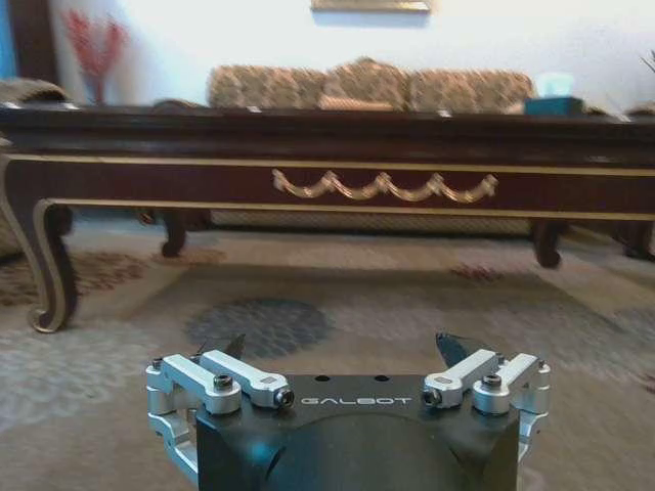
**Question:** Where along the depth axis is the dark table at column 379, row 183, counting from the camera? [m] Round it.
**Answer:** 0.83 metres.

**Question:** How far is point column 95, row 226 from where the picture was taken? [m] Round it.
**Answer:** Around 2.15 metres.

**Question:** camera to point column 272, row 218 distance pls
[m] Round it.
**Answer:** Roughly 2.07 metres.

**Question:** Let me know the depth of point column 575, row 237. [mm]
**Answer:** The camera is 2188 millimetres from point column 575, row 237.

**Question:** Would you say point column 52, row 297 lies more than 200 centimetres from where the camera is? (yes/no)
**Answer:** No

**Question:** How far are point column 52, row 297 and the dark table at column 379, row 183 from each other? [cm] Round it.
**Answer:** It comes to 79 centimetres.

